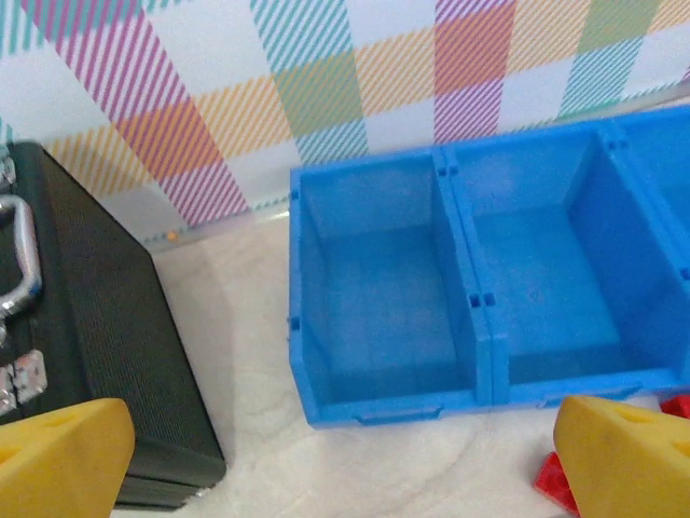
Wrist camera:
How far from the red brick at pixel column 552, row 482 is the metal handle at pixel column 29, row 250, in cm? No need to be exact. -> Best guess: 42 cm.
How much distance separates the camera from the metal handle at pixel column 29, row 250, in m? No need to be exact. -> Roughly 0.27 m.
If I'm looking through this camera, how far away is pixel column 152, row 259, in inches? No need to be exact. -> That's 21 in.
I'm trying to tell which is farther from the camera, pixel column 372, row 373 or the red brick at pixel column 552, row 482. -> The farther one is pixel column 372, row 373.
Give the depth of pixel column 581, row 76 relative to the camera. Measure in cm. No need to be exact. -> About 53 cm from the camera.
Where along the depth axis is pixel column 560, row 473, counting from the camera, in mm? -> Estimated at 334 mm.
